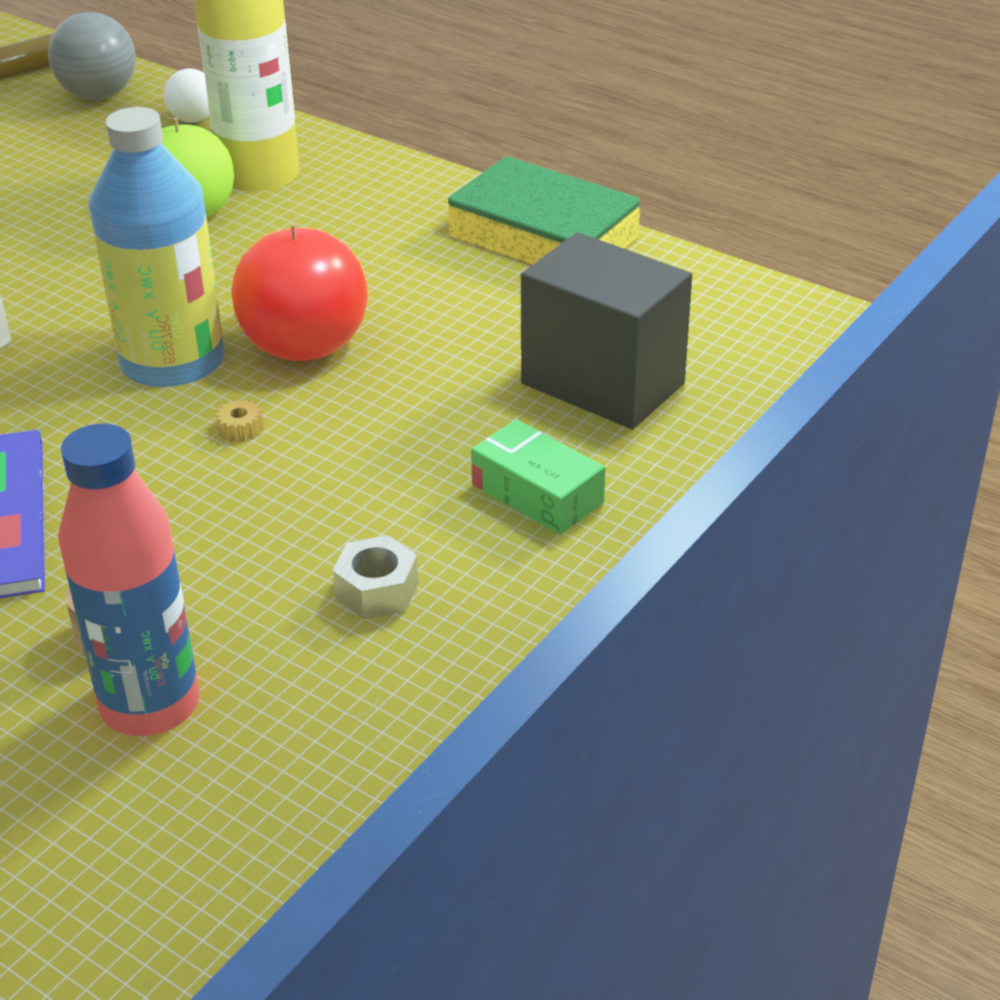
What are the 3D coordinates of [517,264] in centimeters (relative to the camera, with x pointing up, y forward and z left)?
(15.9, 113.4, -1.2)

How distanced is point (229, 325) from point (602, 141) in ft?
6.62

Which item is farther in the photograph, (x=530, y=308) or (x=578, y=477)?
(x=530, y=308)

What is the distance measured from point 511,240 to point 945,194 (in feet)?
6.20

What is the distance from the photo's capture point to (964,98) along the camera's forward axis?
3.11 meters

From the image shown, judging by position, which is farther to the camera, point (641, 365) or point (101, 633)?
point (641, 365)

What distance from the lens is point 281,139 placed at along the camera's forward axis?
1.20 metres

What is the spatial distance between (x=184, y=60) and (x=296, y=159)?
7.180 ft

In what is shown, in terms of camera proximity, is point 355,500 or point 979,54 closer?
point 355,500

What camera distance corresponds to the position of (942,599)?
116.8 cm

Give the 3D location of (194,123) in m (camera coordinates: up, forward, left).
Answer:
(0.291, 1.299, 0.236)

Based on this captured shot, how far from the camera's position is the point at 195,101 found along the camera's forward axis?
4.183 ft

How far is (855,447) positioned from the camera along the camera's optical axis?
0.87m

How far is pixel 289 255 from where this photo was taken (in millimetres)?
1002

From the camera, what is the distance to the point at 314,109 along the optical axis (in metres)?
3.11

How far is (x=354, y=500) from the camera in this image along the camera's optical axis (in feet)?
3.09

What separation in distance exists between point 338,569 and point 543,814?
0.22 metres
